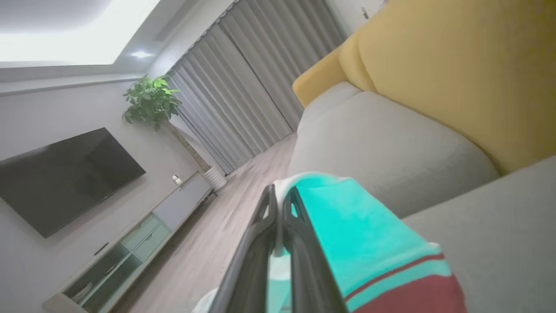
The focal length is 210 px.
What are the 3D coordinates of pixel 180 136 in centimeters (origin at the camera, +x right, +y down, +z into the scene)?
(-159.2, -60.9, 350.9)

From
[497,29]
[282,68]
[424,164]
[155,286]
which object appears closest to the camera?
[497,29]

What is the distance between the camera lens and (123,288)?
1.814 meters

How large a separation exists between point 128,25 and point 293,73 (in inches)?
91.45

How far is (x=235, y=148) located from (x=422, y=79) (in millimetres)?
3794

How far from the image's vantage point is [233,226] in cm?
187.1

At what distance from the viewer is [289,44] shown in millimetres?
3291

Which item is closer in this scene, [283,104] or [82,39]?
[82,39]

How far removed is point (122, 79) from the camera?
326.8 centimetres

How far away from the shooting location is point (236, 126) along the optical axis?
156.77 inches

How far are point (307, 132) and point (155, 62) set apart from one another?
3.619 meters

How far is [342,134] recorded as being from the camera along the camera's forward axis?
878 mm

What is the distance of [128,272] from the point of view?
1.948 metres

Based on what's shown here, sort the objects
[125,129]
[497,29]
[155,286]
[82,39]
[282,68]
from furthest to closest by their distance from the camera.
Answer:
[282,68], [125,129], [82,39], [155,286], [497,29]

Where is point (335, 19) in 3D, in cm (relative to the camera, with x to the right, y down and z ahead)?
(84.7, -224.2, 304.9)

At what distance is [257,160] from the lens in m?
3.718

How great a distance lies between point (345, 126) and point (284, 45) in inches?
117.20

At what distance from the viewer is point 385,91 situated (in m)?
1.054

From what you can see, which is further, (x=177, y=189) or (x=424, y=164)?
(x=177, y=189)

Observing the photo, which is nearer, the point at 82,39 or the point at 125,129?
the point at 82,39

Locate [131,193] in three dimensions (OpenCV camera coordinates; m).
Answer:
(-1.806, 0.246, 2.612)

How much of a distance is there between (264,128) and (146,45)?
221.9cm

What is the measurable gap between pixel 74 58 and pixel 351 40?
123.18 inches
